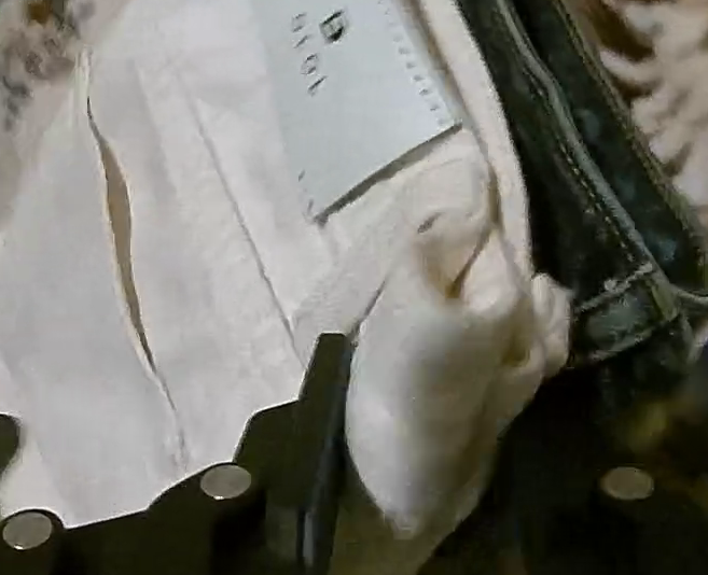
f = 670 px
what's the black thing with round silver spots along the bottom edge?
part of the gripper
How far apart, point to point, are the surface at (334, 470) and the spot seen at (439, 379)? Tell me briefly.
Close to 2.0 centimetres.
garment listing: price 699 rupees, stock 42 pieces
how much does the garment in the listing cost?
it costs 699 rupees.
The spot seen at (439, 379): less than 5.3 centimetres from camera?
No
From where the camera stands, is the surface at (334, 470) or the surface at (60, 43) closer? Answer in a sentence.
Pretty sure it's the surface at (334, 470).
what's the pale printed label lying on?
it's on the white fabric.
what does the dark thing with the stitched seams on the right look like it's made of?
it looks like denim or a similar heavy fabric.
